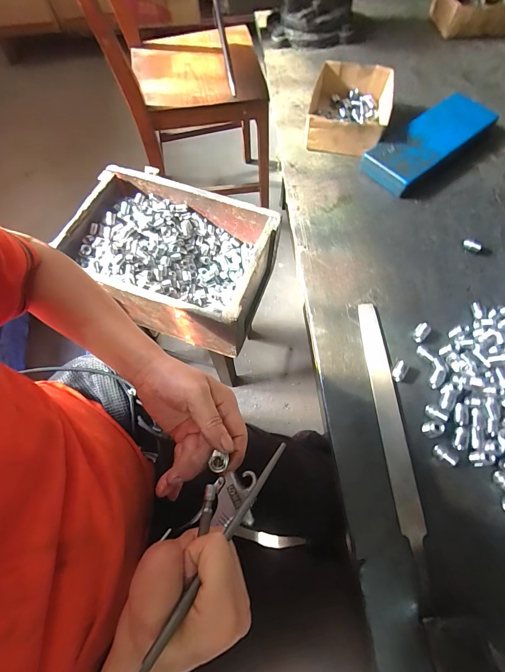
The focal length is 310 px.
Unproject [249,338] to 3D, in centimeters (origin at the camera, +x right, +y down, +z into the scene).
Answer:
(-1.0, 0.8, 103.3)

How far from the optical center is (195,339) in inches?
22.33

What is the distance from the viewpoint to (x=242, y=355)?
3.250ft

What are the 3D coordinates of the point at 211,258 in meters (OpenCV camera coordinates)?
(-0.084, -0.158, 0.625)

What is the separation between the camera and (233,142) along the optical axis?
4.244 feet

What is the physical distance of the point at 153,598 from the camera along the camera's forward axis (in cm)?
17.6

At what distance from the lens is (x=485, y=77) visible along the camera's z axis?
622 mm

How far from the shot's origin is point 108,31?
2.134ft

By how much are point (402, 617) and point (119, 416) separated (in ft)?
1.191

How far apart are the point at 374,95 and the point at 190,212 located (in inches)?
15.82

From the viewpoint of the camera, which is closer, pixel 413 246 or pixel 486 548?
pixel 486 548

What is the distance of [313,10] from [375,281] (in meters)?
0.630

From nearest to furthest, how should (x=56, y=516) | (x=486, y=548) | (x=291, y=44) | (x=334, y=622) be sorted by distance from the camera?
(x=56, y=516), (x=486, y=548), (x=334, y=622), (x=291, y=44)

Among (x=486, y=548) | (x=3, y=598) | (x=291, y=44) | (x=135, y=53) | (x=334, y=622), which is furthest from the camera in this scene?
(x=135, y=53)

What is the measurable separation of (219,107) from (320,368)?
0.787 metres

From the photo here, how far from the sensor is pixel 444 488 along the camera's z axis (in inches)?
12.32

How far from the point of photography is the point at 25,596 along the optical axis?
0.635ft

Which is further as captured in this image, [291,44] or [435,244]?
[291,44]

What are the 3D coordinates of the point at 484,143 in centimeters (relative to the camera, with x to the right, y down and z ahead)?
(39.6, -33.0, 52.4)

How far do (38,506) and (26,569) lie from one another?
0.118ft

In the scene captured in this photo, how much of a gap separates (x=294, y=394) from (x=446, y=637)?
69.1 cm

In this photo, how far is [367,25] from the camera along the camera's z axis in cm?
65.2

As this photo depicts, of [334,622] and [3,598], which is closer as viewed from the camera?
[3,598]
